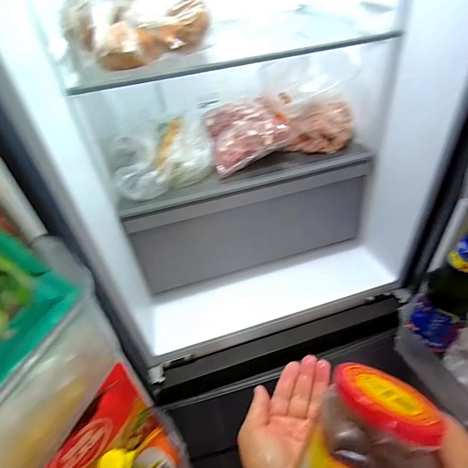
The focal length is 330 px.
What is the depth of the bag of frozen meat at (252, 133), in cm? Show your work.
Edges: (212, 155), (287, 117)
Physical span ≈ 17.4 cm
Apparent span = √((287 - 212)² + (155 - 117)²) = 84 px
Depth = focal length × physical span / apparent span = 330 × 17.4 / 84 = 68.4 cm
